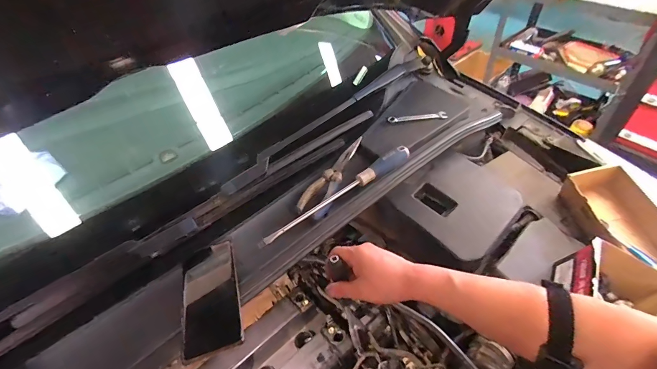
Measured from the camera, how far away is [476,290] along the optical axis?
0.38m

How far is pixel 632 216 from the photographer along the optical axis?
0.64 meters

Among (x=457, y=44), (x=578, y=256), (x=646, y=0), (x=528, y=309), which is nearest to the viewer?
(x=528, y=309)

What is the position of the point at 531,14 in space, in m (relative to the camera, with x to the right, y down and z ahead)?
(1.362, -1.143, 2.230)

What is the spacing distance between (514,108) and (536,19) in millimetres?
1911

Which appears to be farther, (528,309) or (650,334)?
(528,309)

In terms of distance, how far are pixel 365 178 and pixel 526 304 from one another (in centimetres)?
29.8

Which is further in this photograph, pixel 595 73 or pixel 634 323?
pixel 595 73

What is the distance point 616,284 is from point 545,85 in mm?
2101

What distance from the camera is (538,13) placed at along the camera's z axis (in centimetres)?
216.4

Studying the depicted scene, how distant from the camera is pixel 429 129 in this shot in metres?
0.69

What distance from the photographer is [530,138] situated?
835mm

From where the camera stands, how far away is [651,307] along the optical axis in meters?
0.53

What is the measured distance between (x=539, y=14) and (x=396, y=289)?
2.50m

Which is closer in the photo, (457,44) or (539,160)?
(539,160)

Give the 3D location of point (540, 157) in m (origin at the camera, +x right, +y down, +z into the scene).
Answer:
(0.531, -0.068, 0.833)

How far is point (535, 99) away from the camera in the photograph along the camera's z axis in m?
2.12

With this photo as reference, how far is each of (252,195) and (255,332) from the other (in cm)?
26.3

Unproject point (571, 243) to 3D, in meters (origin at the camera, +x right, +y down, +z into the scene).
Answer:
(0.474, 0.115, 0.648)

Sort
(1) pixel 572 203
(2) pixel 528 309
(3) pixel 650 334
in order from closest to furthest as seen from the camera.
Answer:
(3) pixel 650 334
(2) pixel 528 309
(1) pixel 572 203

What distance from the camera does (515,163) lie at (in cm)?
80.7

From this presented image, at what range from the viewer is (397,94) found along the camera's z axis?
30.89 inches
